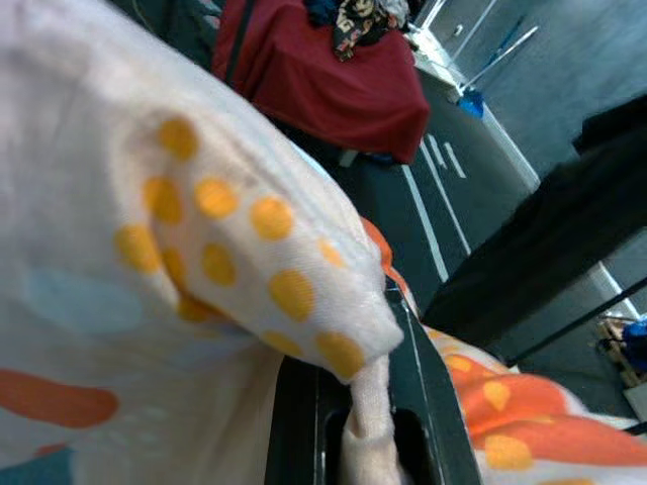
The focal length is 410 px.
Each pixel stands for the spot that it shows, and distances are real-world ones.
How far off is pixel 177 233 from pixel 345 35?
1.388 meters

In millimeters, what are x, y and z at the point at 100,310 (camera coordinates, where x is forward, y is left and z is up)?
(69, 39, -11)

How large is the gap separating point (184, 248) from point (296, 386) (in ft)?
0.095

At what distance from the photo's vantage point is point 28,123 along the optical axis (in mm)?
62

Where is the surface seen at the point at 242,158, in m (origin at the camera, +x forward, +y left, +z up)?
(0.062, 0.014, 0.013)

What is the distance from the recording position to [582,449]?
92mm

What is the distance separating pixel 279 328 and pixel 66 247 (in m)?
0.037

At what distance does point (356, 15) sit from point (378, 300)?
1.443 m

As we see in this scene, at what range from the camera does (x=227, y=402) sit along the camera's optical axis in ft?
0.295

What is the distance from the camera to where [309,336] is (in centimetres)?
6.0

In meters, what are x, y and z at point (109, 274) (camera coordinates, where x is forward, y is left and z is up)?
(0.065, 0.036, -0.005)

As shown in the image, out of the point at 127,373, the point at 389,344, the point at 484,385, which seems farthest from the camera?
the point at 484,385

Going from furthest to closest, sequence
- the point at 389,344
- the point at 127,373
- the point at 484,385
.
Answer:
the point at 484,385 → the point at 127,373 → the point at 389,344

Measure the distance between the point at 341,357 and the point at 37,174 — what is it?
54mm

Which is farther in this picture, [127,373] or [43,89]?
[127,373]

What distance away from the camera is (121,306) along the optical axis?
0.067 meters

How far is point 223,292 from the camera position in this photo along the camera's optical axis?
0.063m

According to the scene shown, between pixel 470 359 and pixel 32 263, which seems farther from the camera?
pixel 470 359

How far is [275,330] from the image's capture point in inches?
2.45

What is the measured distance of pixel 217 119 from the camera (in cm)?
6.2

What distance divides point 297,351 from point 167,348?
0.090 ft

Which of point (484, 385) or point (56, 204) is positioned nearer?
point (56, 204)

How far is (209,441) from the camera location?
3.97 inches
